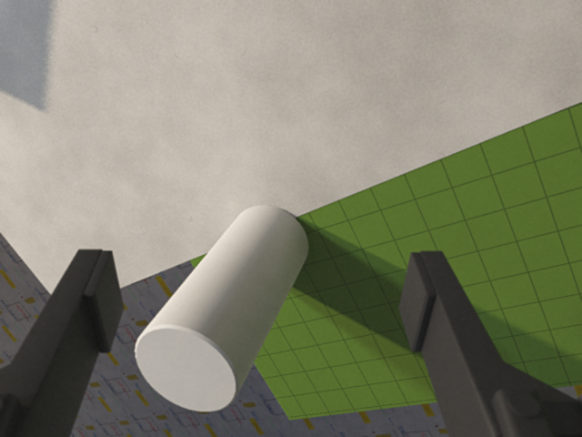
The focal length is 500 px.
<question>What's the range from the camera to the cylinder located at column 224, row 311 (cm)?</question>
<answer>Maybe 17.4 centimetres.</answer>
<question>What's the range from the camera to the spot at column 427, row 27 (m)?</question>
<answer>The camera is 0.182 metres from the spot at column 427, row 27.</answer>
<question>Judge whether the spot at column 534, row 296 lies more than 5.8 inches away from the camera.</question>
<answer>yes</answer>
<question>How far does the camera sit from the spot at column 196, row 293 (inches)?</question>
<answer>The camera is 7.0 inches from the spot at column 196, row 293.</answer>
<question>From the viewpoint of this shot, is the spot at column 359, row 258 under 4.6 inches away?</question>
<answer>no</answer>
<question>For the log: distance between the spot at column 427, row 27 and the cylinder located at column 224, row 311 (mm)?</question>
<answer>approx 124 millimetres</answer>
